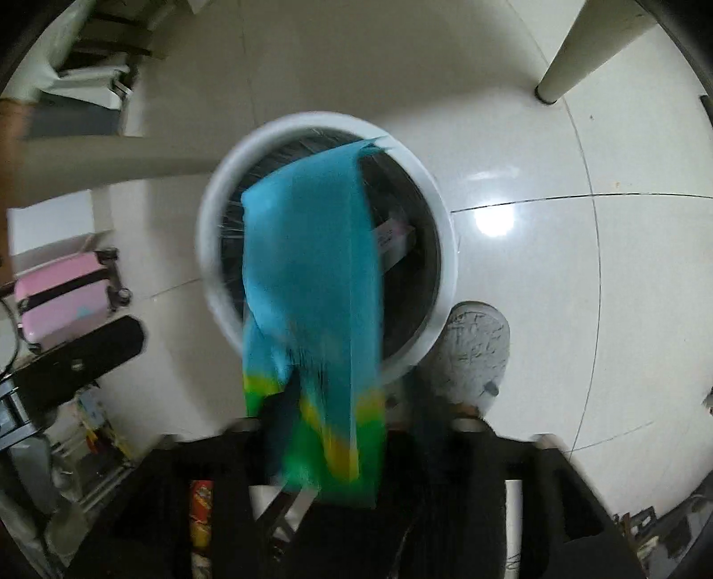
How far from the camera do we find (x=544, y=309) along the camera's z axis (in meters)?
0.300

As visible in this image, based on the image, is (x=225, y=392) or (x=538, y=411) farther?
(x=225, y=392)

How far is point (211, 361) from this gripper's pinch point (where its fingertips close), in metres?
0.579

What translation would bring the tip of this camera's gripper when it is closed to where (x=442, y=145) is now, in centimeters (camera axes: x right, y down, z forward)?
(10.4, -22.7, 15.7)

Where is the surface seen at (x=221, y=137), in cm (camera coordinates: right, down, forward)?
(-22.4, -27.3, 36.0)

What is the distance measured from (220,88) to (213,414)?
769mm

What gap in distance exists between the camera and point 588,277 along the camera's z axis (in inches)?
10.63

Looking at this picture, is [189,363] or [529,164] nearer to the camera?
[529,164]

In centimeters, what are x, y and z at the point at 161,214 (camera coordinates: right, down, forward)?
(-49.0, -22.2, 54.3)

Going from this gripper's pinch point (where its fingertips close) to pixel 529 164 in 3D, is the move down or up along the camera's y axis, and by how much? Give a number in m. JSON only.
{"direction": "up", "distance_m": 0.207}

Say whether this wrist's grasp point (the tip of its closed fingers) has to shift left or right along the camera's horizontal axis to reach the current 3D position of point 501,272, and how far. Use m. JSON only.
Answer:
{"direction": "right", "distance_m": 0.177}

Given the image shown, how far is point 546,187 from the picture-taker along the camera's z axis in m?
0.262

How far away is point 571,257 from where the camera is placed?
10.73 inches

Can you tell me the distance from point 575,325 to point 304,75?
1.735 ft

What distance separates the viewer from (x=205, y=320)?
0.557m

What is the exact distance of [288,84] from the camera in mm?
311

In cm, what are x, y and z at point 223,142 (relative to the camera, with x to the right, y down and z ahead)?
(-21.8, -26.3, 36.2)

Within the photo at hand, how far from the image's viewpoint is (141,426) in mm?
867

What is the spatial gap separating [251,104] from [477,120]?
0.337 m

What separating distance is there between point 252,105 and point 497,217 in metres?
0.395

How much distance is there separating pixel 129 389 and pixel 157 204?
31.13 inches

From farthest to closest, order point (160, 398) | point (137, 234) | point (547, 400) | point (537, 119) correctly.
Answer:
point (160, 398), point (137, 234), point (547, 400), point (537, 119)

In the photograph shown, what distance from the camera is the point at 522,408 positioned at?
338mm

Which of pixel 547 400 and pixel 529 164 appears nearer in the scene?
pixel 529 164

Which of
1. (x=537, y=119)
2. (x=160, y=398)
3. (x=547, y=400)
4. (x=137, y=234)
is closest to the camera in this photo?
(x=537, y=119)

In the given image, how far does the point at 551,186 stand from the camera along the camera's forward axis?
0.259 m

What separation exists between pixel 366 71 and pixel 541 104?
24.2 centimetres
